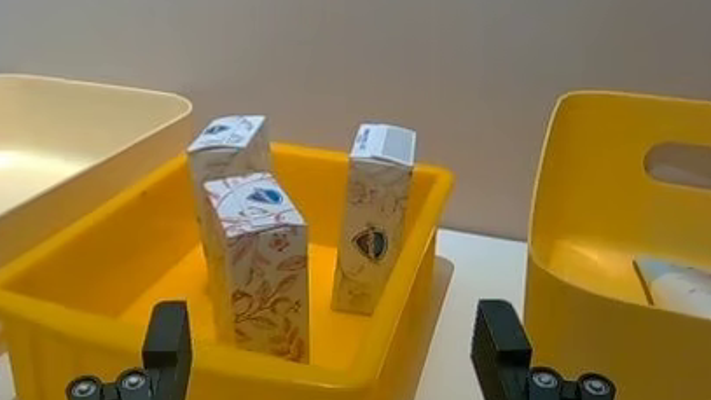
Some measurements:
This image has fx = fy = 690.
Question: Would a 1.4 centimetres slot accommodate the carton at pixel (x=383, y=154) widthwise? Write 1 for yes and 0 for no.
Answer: 0

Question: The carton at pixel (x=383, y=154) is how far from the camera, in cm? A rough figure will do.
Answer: The depth is 38 centimetres.

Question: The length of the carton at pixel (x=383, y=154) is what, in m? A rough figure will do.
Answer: Somewhere around 0.11 metres.

